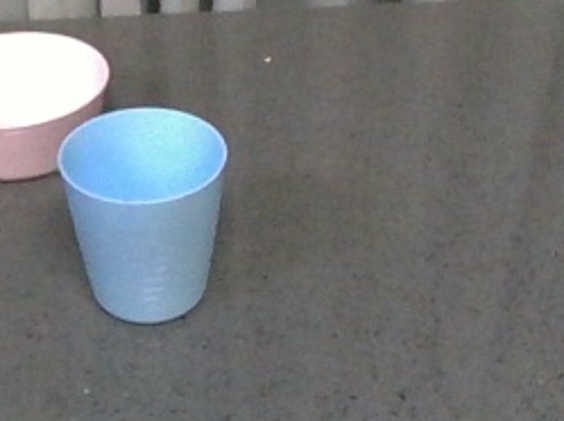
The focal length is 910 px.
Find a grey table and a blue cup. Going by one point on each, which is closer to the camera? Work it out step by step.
Grey table: pixel (479, 200), depth ≈ 51.2 cm
Blue cup: pixel (143, 213), depth ≈ 38.3 cm
Comparison: 38.3 < 51.2
Answer: blue cup
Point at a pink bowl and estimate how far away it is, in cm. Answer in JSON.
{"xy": [7, 100], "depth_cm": 59.6}
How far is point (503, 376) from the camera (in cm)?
40.1
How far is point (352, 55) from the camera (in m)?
0.663
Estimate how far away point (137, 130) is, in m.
0.444
